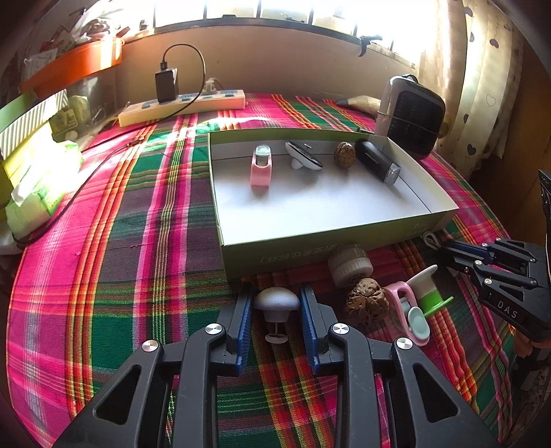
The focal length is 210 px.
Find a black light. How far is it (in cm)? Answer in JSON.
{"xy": [377, 162], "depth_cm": 21.8}
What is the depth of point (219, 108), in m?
0.326
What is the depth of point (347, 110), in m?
0.435
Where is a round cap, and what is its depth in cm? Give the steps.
Pixel: (350, 265)
Opposite edges: (330, 273), (368, 256)
Span in the image = √((368 − 330)² + (273 − 256)²) = 42 px
Physical span ≈ 2.5 cm
Depth = focal length × physical span ÷ span in the image = 210 × 2.5 ÷ 42 = 12.5 cm
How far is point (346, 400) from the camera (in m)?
0.044
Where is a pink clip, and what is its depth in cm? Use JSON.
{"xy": [260, 170], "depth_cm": 17.5}
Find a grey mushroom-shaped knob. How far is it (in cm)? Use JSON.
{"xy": [277, 300], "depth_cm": 10.5}
